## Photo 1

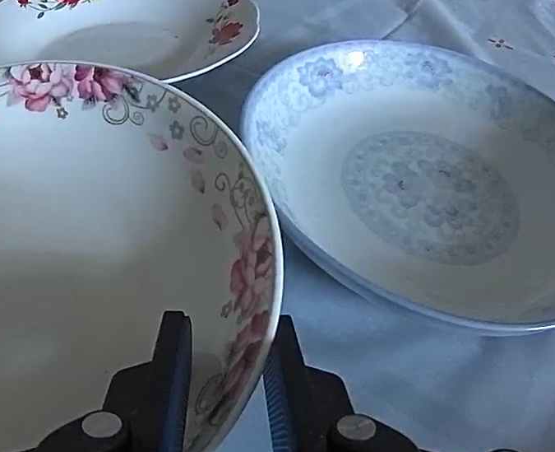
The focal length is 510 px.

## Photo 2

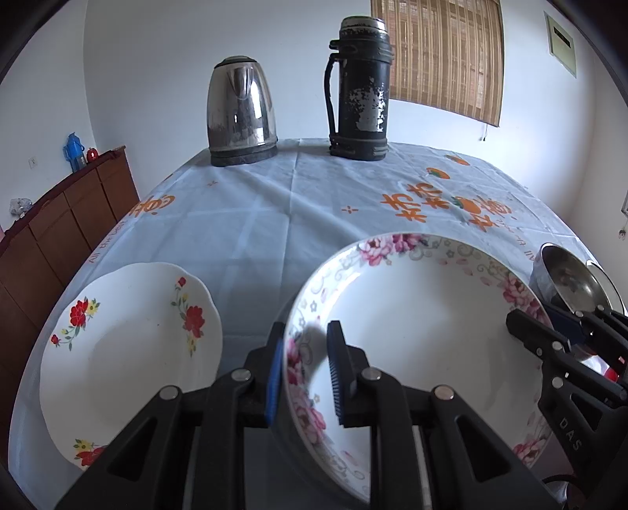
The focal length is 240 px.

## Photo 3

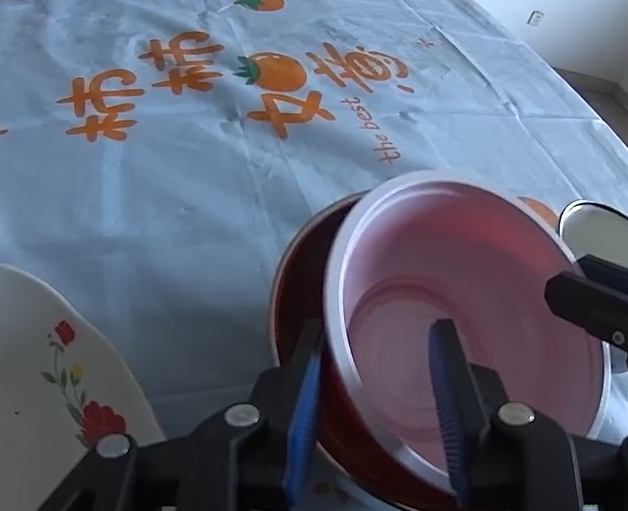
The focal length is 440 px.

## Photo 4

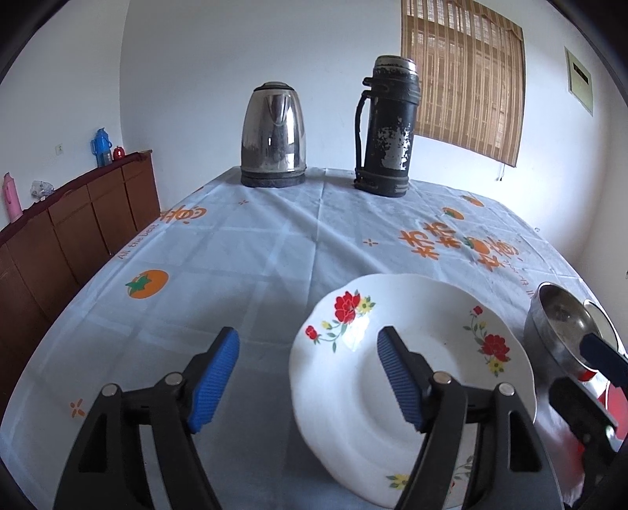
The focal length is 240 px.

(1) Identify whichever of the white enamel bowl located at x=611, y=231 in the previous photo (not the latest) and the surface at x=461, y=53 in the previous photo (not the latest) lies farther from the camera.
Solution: surface at x=461, y=53 in the previous photo (not the latest)
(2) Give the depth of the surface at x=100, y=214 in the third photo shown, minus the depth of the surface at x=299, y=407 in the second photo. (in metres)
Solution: 0.119
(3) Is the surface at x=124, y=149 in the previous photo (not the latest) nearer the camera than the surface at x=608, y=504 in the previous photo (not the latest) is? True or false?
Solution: false
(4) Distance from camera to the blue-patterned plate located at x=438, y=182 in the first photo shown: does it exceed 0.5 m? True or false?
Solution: false
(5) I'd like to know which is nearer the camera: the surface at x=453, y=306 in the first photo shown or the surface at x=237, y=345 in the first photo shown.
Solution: surface at x=237, y=345 in the first photo shown
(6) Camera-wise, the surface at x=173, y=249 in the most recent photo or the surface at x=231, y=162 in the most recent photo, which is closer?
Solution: surface at x=173, y=249 in the most recent photo
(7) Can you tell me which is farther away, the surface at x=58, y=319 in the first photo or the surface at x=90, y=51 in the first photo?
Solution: surface at x=90, y=51 in the first photo
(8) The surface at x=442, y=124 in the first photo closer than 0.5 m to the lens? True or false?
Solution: true
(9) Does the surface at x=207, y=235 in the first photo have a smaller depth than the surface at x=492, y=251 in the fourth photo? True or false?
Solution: true
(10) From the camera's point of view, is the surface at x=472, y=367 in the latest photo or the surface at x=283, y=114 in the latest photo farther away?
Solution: surface at x=283, y=114 in the latest photo
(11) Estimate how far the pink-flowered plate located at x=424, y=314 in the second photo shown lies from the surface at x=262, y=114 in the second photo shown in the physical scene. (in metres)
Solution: 0.482
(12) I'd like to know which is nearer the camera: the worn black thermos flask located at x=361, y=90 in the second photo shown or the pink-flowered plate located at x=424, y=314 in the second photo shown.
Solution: pink-flowered plate
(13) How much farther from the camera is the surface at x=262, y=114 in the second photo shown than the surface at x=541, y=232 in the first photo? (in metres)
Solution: 0.225
